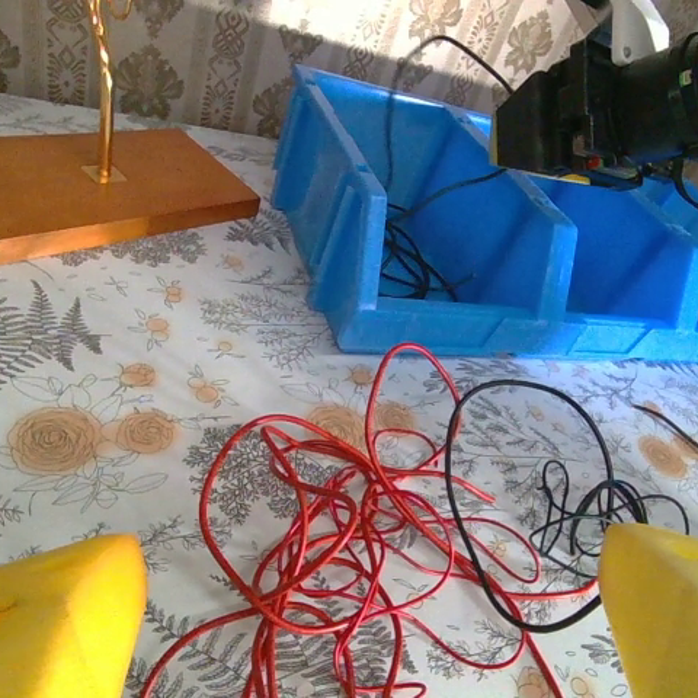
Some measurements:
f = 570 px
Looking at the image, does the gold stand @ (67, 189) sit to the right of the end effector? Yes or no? No.
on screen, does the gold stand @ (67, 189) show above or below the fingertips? Above.
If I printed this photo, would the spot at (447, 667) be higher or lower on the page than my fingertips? Lower.
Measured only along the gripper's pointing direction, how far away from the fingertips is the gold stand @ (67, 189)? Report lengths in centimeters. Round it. About 33 cm.
